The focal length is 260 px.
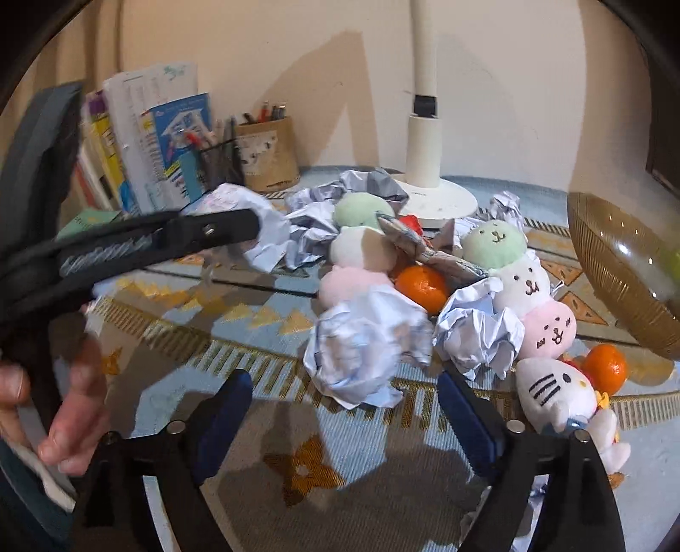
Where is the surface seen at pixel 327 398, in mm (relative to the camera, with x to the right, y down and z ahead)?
(-9, 59, 147)

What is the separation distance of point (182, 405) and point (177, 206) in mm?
397

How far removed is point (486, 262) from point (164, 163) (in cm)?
48.8

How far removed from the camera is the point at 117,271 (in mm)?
61

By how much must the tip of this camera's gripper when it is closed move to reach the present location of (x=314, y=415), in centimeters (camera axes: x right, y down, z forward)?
(-1.7, 3.1, 1.1)

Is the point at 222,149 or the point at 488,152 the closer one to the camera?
the point at 488,152

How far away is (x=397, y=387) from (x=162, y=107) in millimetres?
513

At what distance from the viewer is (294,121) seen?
1.237 ft

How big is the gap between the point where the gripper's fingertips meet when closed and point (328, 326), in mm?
24

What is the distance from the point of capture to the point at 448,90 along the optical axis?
0.275 m

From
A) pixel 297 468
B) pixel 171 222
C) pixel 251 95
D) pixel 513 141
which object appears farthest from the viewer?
pixel 251 95

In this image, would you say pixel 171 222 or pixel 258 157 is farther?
pixel 258 157

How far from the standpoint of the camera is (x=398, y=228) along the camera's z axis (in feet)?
0.519

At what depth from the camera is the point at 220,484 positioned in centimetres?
10.8

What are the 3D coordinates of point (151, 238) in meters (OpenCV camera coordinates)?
(-0.065, -0.020, 0.070)

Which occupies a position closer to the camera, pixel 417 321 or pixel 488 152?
pixel 417 321

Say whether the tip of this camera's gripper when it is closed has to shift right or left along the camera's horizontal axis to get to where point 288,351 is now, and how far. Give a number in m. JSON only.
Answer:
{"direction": "left", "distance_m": 0.038}

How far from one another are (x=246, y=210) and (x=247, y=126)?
29.2 centimetres

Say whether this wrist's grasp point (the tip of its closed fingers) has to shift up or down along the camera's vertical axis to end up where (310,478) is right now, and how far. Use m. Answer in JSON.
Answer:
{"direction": "down", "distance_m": 0.058}

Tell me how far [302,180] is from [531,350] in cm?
41.4

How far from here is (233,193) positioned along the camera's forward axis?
5.95 inches

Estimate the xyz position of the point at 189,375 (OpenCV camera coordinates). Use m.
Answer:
(-0.110, 0.056, 0.161)

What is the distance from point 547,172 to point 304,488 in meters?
0.510

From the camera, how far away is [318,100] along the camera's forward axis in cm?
34.2

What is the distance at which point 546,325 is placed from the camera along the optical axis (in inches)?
5.12

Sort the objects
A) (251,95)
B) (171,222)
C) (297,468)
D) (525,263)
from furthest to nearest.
(251,95) > (525,263) > (297,468) > (171,222)

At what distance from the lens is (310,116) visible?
365mm
